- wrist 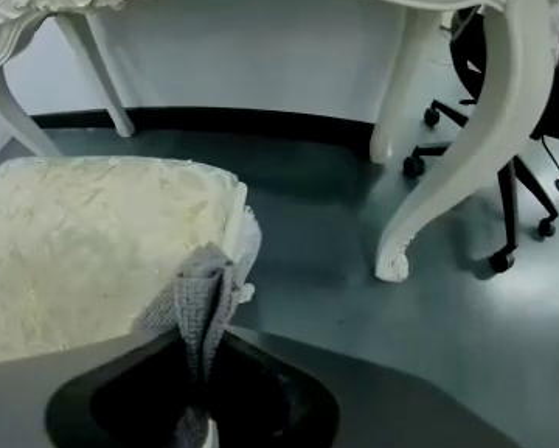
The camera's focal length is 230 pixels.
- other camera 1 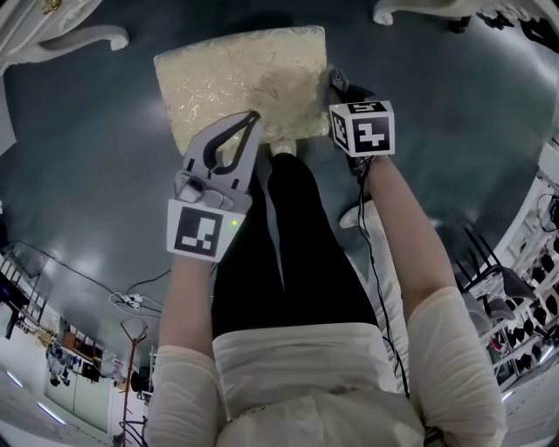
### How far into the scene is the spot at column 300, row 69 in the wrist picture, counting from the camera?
596 millimetres

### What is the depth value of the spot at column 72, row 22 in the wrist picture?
349 millimetres

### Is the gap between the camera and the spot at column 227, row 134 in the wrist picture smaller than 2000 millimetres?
yep

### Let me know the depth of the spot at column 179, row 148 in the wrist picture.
757 millimetres

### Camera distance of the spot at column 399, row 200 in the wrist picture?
697 millimetres

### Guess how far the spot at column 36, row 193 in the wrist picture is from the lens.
134 millimetres

